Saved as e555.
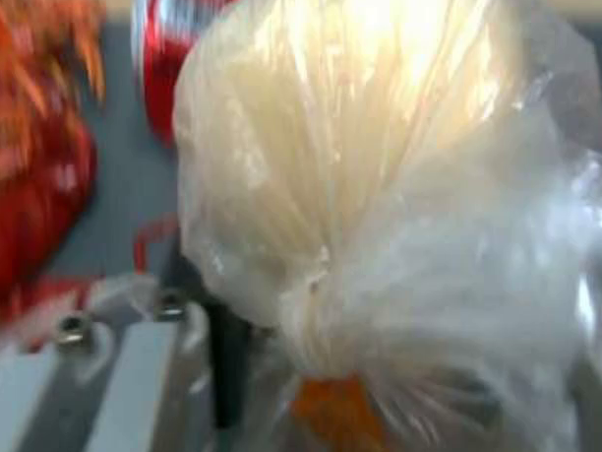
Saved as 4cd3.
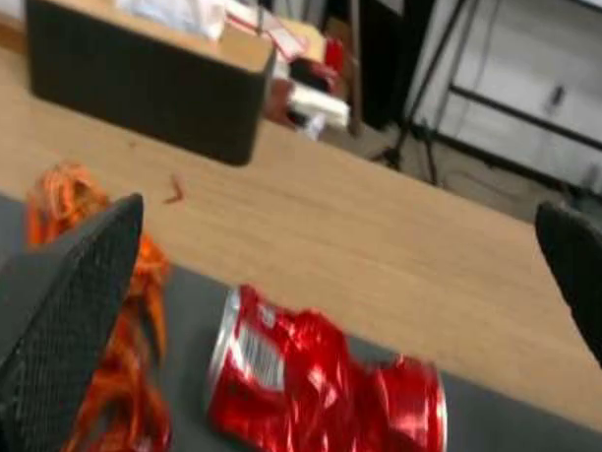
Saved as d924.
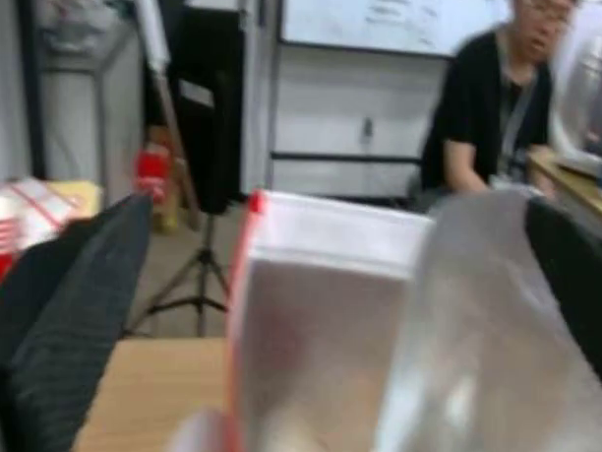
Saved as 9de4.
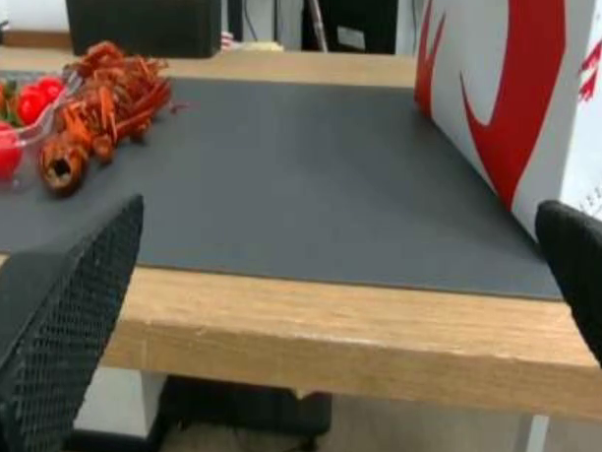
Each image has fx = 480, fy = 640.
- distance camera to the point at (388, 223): 28.8 centimeters.
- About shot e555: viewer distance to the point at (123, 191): 18.9 centimeters.
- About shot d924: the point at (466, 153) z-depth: 158.0 centimeters.
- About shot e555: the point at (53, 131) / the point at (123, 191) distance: 3.0 centimeters.
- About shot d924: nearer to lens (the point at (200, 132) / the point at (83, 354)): The point at (83, 354).
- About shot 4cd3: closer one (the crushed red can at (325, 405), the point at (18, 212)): The crushed red can at (325, 405).
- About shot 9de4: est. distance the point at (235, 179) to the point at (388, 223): 11.4 centimeters.
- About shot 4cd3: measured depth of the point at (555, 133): 245.5 centimeters.
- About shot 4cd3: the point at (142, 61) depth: 41.9 centimeters.
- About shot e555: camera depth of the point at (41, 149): 16.9 centimeters.
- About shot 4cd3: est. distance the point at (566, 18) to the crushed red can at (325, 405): 247.4 centimeters.
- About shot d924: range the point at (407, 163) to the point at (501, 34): 129.2 centimeters.
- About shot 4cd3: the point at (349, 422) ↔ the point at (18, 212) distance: 25.7 centimeters.
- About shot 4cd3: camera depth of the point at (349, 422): 25.5 centimeters.
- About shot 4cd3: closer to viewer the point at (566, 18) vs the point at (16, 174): The point at (16, 174).
